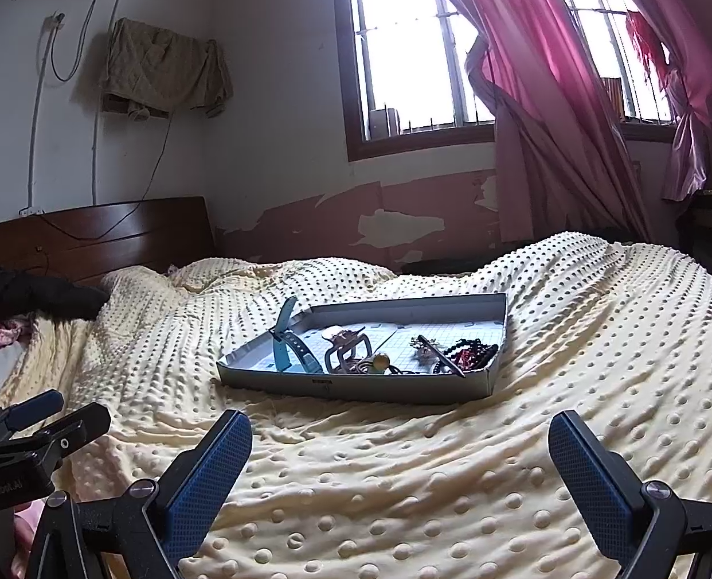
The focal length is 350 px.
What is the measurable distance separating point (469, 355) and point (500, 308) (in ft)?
0.548

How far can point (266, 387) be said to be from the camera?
1.259 feet

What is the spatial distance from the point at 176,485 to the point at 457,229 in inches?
55.95

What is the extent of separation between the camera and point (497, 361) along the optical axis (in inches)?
11.81

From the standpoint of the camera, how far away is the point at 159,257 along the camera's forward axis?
148.3 centimetres

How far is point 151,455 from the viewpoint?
0.247 metres

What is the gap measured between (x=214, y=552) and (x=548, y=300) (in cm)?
46.8

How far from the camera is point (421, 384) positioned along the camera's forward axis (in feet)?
0.954

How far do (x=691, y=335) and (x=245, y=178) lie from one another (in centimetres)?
186.3

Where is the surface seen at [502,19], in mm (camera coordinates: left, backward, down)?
(-549, -1035, -1124)

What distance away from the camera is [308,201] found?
1.618m

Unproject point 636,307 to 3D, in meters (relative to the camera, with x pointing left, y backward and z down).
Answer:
(-0.338, -0.328, 0.017)

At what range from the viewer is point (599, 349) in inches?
11.26

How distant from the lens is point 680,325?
0.780ft

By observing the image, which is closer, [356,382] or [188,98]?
[356,382]

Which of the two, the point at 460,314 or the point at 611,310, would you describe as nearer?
the point at 611,310

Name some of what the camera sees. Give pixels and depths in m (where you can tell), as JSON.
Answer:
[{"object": "thin dark stick", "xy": [439, 355]}, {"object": "blanket", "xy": [624, 385], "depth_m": 0.205}, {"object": "shallow grey tray", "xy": [337, 385], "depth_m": 0.334}, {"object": "dark wooden headboard", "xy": [108, 236], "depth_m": 1.230}, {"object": "blue watch strap", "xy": [284, 354], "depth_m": 0.398}]

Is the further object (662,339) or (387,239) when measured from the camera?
(387,239)
